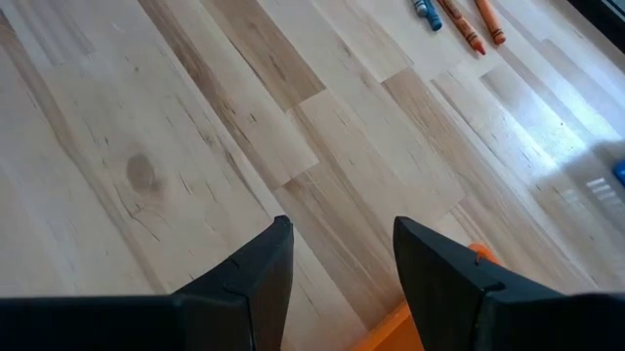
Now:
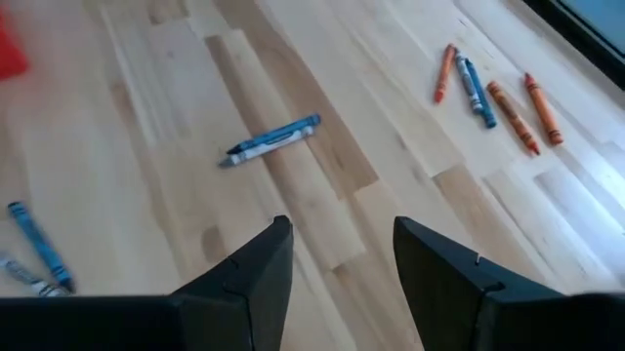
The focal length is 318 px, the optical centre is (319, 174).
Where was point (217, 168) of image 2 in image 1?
[135, 88]
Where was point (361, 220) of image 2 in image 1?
[310, 132]
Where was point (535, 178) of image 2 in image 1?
[482, 78]
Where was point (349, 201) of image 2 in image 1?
[294, 112]
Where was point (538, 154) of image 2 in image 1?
[483, 54]
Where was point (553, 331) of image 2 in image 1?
on the gripper
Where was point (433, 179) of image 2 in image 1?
[382, 85]
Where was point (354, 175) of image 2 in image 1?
[298, 85]
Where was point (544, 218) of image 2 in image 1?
[492, 115]
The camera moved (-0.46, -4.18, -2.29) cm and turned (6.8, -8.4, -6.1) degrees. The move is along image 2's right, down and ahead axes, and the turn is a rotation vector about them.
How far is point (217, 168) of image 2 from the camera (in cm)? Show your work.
Same point in image 1: (135, 88)
Lens distortion: small
With the camera's turn undone = (135, 88) rotated by (-6.8, 8.4, 6.1) degrees = (204, 117)
Parallax in y = 117 - 168 = -51 px
Pixels from centre = 117 - 174 = -57 px
Depth = (focal length * move down - pixels from centre * move ahead) / parallax = (318 * (-4.18) - (-57) * (-2.29)) / (-51) = (-1329.24 - 130.53) / (-51) = -1459.77 / (-51) = 28.6 cm
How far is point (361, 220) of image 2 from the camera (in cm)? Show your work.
Same point in image 1: (310, 132)
Lens distortion: small
With the camera's turn undone = (310, 132) rotated by (-6.8, 8.4, 6.1) degrees = (359, 172)
Parallax in y = 172 - 220 = -48 px
Pixels from centre = 172 - 174 = -2 px
Depth = (focal length * move down - pixels from centre * move ahead) / parallax = (318 * (-4.18) - (-2) * (-2.29)) / (-48) = (-1329.24 - 4.58) / (-48) = -1333.82 / (-48) = 27.8 cm
